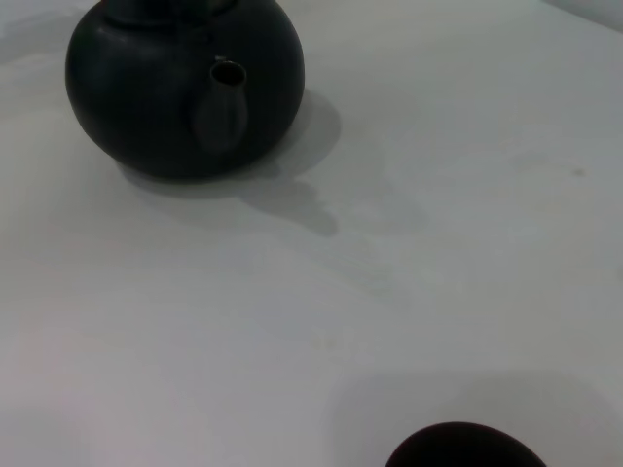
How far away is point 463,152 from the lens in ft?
1.11

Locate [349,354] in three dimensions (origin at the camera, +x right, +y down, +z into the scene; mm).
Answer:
(13, 49, 242)

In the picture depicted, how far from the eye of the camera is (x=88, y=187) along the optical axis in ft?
1.13

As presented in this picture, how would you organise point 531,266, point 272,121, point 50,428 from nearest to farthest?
point 50,428, point 531,266, point 272,121

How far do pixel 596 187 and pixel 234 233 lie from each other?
7.40 inches

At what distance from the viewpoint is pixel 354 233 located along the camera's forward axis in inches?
11.68

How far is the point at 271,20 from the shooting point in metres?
0.31

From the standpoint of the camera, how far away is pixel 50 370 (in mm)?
250

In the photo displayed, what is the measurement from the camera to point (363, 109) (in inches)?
15.09

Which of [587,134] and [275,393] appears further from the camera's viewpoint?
[587,134]

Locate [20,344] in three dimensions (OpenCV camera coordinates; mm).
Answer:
(-131, 48, 262)

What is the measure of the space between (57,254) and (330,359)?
157mm

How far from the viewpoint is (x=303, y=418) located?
0.22 m

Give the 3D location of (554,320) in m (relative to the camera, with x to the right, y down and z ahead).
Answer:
(0.098, 0.036, 0.246)

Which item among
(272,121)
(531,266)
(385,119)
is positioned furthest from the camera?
(385,119)

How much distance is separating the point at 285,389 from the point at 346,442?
0.107 ft

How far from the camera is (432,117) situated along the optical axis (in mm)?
369

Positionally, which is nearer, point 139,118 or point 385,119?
point 139,118

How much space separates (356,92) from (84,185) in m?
0.18

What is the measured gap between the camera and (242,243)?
0.979 ft

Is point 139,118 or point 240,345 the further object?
point 139,118

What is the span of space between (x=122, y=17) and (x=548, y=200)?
9.16 inches

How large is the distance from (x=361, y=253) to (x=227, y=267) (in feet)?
0.22
